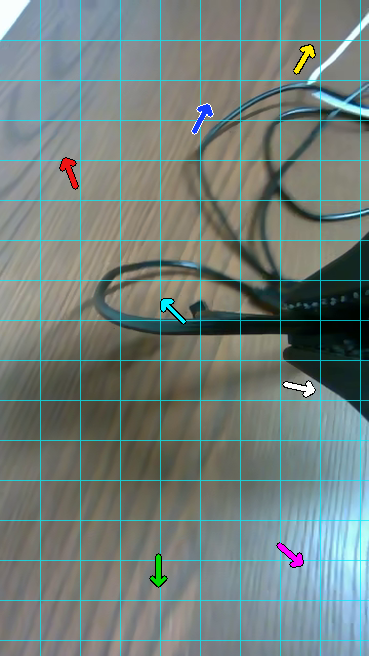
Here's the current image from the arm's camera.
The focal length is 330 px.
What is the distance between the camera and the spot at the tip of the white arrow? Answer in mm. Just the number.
199
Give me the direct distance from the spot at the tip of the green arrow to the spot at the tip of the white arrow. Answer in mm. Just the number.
133
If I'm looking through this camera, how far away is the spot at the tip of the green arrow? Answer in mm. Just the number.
168
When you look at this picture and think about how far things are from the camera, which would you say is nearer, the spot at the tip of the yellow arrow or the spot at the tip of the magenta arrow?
spot at the tip of the magenta arrow
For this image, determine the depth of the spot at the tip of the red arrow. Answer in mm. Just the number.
303
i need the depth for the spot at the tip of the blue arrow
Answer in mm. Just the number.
313
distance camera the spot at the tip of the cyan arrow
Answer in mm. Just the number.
233
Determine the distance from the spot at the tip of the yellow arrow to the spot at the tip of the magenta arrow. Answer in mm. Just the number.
439
